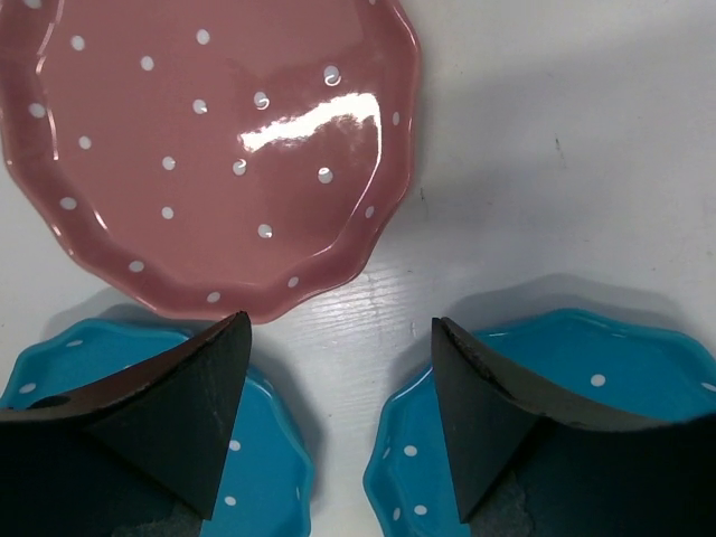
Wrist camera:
Q1. From the tips of the fingers, how far forward along the approach axis is the pink plate near (209, 150)? A rough figure will do.
A1. Approximately 9cm.

Q2. how much left or right till im lined up with the pink plate near (209, 150)
A rough figure will do.
A2. It comes to 6cm left.

Q3. How far does the teal plate near (266, 481) sit to either side of the jaws? A rough figure will do.
A3. Something like 5cm left.

